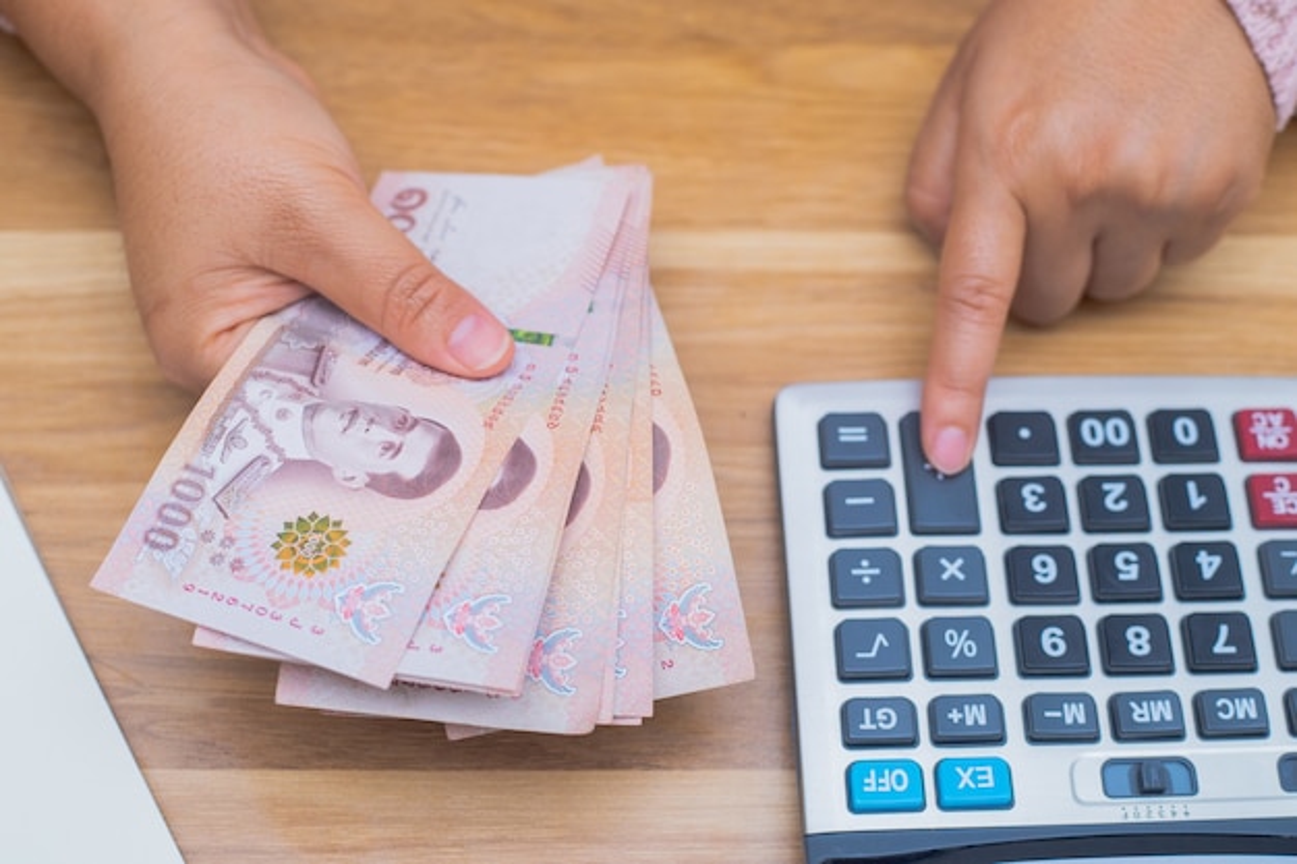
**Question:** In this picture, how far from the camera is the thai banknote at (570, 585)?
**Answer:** 18.9 in

